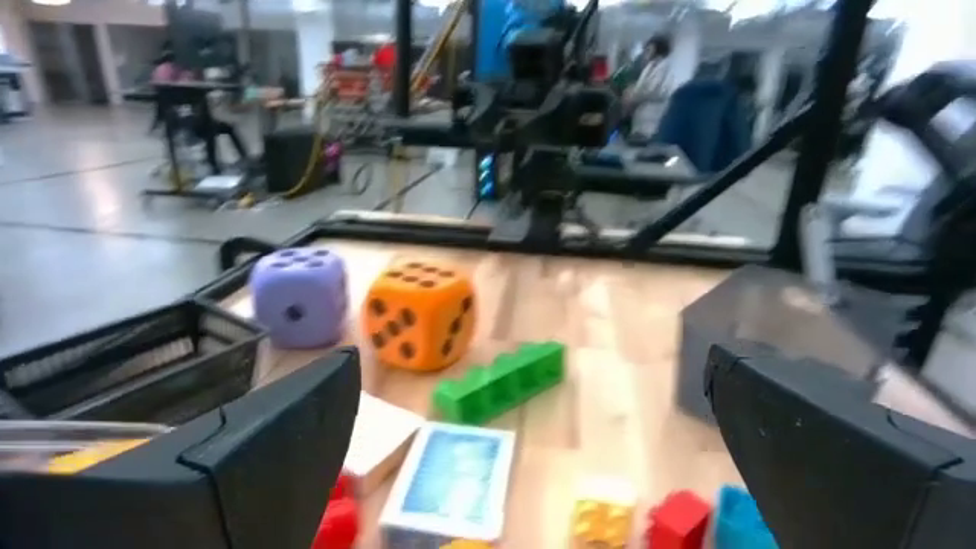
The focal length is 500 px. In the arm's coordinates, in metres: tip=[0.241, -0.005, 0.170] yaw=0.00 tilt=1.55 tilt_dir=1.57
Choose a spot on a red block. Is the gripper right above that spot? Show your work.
Red block: at (679, 517)
Spot straight below the gripper: below the picture
Offset right in the picture ≈ 0.096 m
Offset up in the picture ≈ 0.106 m
Picture right, in the arm's axes = (cos(yaw), sin(yaw)) = (cos(0.00), sin(0.00)) = (1.000, 0.000)
Picture up, in the arm's axes = (-sin(yaw), cos(yaw)) = (0.000, 1.000)
Move = offset right × picture right + offset up × picture up = 0.096 × (1.000, 0.000) + 0.106 × (0.000, 1.000) = (0.096, 0.106) m
Goal = tip + move = (0.241, -0.005) + (0.096, 0.106) = (0.337, 0.101) m
Length of the move = √(0.096² + 0.106²) = 0.143 m
Lined up (within 0.02 m)? 0.143 ≥ 0.02, so no
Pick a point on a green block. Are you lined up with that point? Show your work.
Green block: at (476, 397)
Spot straight below the gripper: below the picture
Offset right in the picture ≈ -0.018 m
Offset up in the picture ≈ 0.219 m
Picture right, in the arm's axes = (cos(yaw), sin(yaw)) = (cos(0.00), sin(0.00)) = (1.000, 0.000)
Picture up, in the arm's axes = (-sin(yaw), cos(yaw)) = (0.000, 1.000)
Move = offset right × picture right + offset up × picture up = -0.018 × (1.000, 0.000) + 0.219 × (0.000, 1.000) = (-0.018, 0.219) m
Goal = tip + move = (0.241, -0.005) + (-0.018, 0.219) = (0.223, 0.214) m
Length of the move = √((-0.018)² + 0.219²) = 0.220 m
Lined up (within 0.02 m)? 0.220 ≥ 0.02, so no
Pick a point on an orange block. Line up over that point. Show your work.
Orange block: at (418, 314)
Spot straight below the gripper: below the picture
Offset right in the picture ≈ -0.071 m
Offset up in the picture ≈ 0.286 m
Picture right, in the arm's axes = (cos(yaw), sin(yaw)) = (cos(0.00), sin(0.00)) = (1.000, 0.000)
Picture up, in the arm's axes = (-sin(yaw), cos(yaw)) = (0.000, 1.000)
Move = offset right × picture right + offset up × picture up = -0.071 × (1.000, 0.000) + 0.286 × (0.000, 1.000) = (-0.071, 0.286) m
Goal = tip + move = (0.241, -0.005) + (-0.071, 0.286) = (0.170, 0.281) m
Length of the move = √((-0.071)² + 0.286²) = 0.295 m
Lined up to begin with (within 0.02 m)? 0.295 ≥ 0.02, so no
